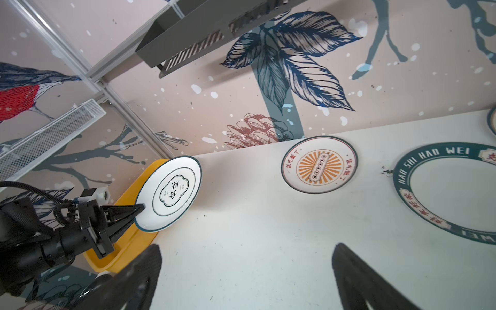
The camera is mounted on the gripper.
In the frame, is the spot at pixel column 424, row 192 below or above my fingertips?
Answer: Above.
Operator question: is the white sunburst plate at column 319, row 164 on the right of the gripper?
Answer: Yes.
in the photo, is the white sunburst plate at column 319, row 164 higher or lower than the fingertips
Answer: Higher.
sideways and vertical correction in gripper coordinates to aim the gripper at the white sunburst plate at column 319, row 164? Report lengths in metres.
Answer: 0.189 to the right, then 0.137 down
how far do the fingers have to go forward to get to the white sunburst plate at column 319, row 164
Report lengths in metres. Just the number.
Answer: 0.320
